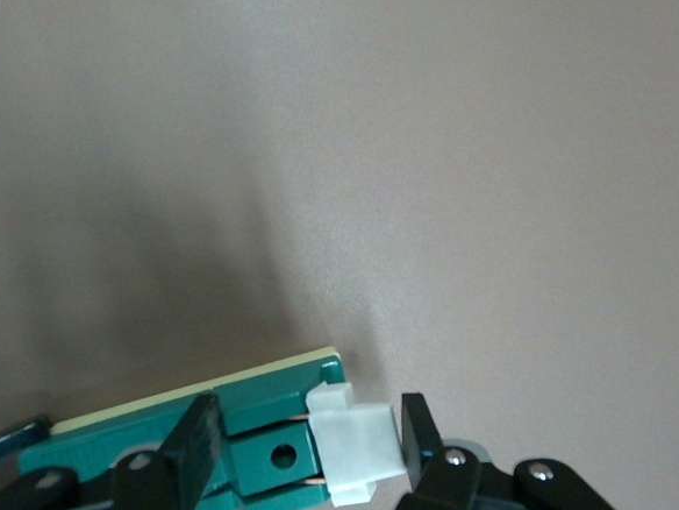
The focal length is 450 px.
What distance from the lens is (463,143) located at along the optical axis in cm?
21.5

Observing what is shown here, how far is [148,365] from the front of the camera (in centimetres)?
19.0

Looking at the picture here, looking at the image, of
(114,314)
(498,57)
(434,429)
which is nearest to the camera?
(434,429)

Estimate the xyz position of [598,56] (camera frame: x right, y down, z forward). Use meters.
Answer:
(0.131, -0.101, 0.228)

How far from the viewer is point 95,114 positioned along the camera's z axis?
0.620 ft

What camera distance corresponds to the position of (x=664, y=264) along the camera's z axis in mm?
231

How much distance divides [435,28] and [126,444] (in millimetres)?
221

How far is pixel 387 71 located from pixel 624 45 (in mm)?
128

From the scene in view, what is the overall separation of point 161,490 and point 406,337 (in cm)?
13.2

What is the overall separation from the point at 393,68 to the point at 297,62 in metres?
0.045

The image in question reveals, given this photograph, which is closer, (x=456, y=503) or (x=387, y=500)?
(x=456, y=503)

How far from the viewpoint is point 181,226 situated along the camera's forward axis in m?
0.194

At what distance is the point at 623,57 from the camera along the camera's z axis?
0.754 feet

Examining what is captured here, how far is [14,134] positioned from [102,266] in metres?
0.064

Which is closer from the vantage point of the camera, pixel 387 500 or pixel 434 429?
pixel 434 429

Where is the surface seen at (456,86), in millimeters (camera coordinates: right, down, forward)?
(56, -80, 215)

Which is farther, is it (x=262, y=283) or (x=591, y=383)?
(x=591, y=383)

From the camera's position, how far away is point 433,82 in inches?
8.39

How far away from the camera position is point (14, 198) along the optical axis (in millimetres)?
183

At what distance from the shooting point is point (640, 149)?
0.230 m

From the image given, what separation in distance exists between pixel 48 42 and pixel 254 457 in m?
0.186

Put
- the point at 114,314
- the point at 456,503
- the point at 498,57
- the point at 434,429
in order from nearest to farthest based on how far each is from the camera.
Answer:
the point at 456,503, the point at 434,429, the point at 114,314, the point at 498,57

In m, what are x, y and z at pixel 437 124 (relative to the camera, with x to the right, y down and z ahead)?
(0.046, -0.062, 0.213)
